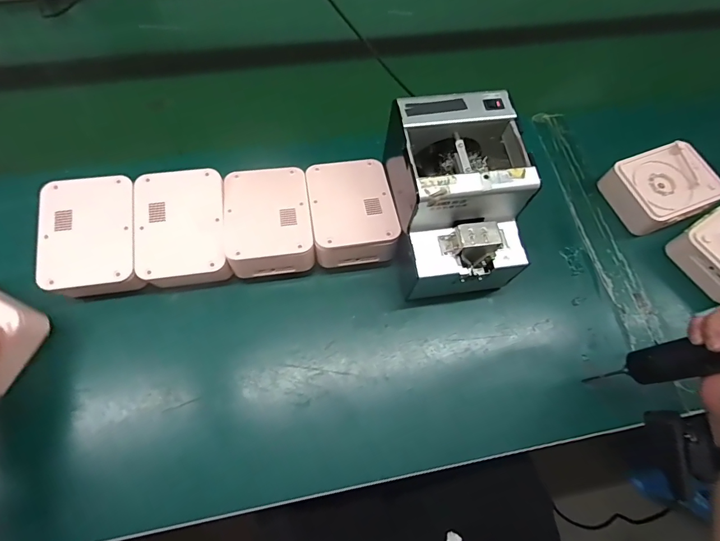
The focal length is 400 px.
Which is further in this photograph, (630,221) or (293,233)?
(630,221)

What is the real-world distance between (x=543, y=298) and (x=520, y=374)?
100mm

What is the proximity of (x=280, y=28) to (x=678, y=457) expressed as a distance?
3.196ft

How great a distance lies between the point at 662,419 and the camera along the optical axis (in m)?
0.362

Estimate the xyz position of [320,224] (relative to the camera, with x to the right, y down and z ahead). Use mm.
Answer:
(-45, -53, 457)

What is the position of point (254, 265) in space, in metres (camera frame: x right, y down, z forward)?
(-0.118, -0.005, 0.451)

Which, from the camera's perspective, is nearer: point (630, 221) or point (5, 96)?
point (630, 221)

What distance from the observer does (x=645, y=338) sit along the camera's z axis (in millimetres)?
487

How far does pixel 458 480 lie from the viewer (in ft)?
1.593

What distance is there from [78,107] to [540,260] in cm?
77.7

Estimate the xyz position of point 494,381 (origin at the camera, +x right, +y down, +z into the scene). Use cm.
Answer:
(15.5, 12.8, 46.5)

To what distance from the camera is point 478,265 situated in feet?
1.417

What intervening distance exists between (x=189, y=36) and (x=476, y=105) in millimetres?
719

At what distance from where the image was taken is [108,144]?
73.2cm

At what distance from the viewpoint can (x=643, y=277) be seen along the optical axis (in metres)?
0.525

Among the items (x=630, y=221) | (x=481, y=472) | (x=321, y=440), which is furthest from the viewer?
(x=630, y=221)

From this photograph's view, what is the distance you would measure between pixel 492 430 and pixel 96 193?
51.5 centimetres

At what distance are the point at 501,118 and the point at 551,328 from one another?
253 mm

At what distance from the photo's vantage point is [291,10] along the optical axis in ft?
2.781

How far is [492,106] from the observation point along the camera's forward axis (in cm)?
42.0

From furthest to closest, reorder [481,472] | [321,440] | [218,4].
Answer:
[218,4] → [481,472] → [321,440]

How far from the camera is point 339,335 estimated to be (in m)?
0.477

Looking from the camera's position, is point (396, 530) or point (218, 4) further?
point (218, 4)
